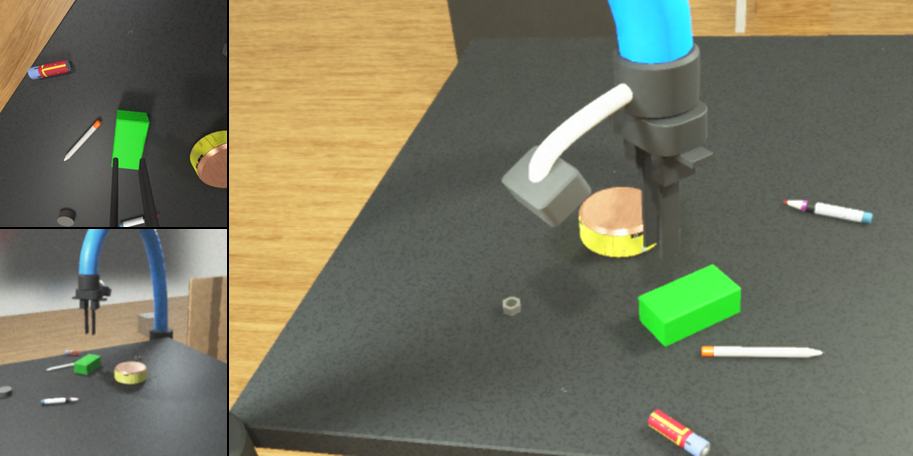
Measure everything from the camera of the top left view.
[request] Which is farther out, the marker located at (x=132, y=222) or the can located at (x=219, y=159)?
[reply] The marker is deeper.
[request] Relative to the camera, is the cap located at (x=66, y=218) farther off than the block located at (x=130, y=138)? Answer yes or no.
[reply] Yes.
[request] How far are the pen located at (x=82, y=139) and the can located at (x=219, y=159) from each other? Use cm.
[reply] That's roughly 19.3 centimeters.
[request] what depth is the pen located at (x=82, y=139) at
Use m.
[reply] Estimated at 0.232 meters.
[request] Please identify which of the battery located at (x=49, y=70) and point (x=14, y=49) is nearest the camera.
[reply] The battery located at (x=49, y=70) is closer.
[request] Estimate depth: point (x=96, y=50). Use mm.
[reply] Somewhere near 181 millimeters.
